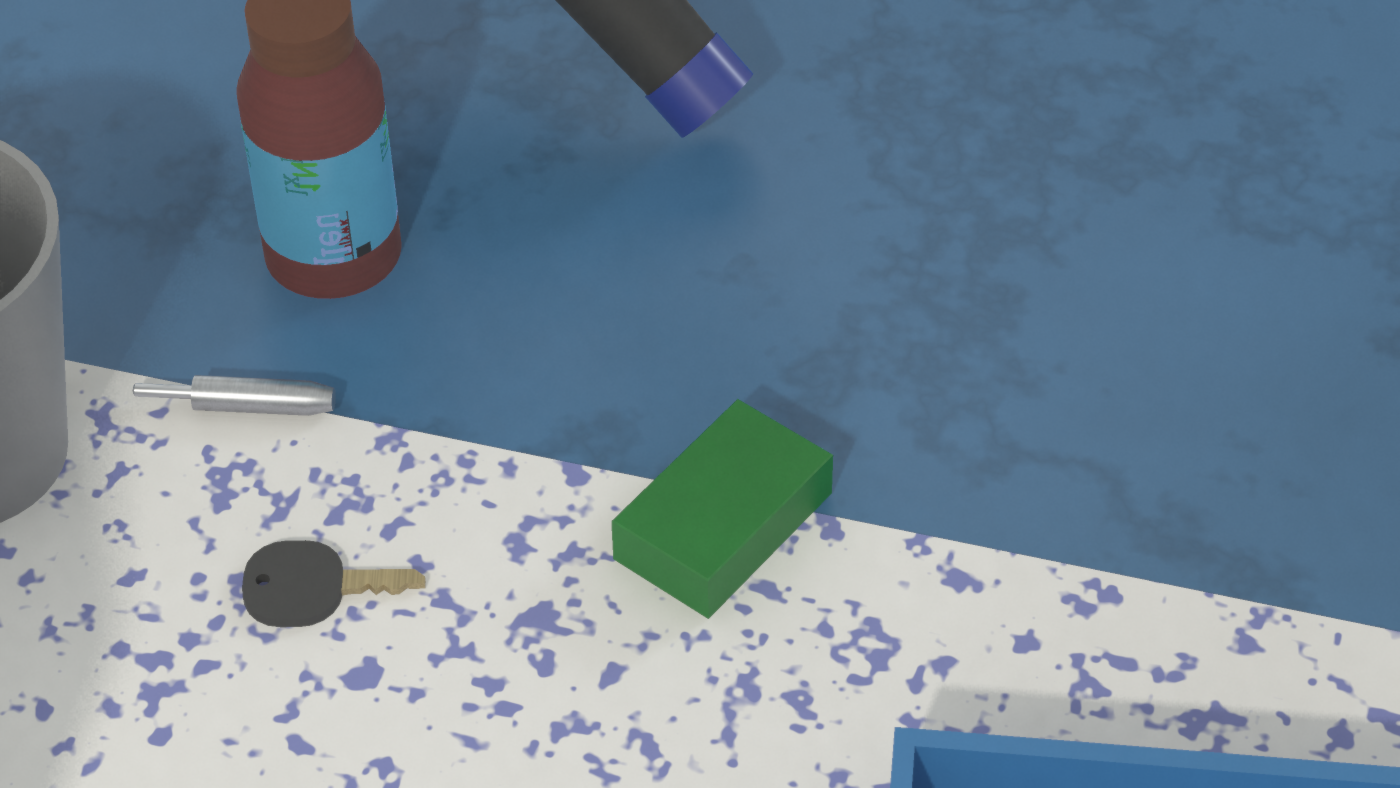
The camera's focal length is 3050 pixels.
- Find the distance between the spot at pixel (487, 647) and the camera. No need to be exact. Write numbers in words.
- eighty-four centimetres
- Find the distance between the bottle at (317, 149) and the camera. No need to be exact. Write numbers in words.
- eighty-eight centimetres
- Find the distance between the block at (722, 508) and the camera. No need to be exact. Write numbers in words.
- eighty-four centimetres
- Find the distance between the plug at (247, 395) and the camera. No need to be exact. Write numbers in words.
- eighty-nine centimetres
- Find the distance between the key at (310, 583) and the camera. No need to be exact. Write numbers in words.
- eighty-five centimetres
